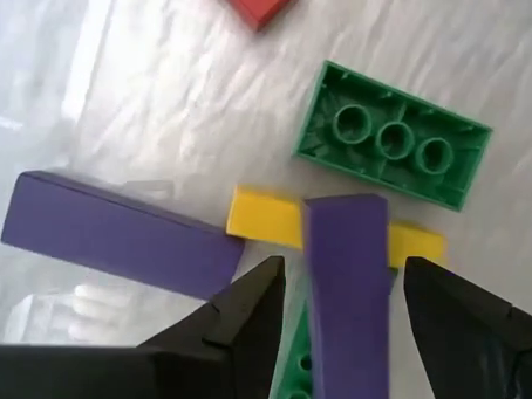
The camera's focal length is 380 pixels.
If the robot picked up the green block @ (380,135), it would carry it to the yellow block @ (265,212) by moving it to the left in the frame.
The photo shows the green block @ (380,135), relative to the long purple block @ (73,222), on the right.
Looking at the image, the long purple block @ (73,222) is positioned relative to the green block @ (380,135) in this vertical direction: down.
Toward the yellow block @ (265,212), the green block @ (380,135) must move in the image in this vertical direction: down.
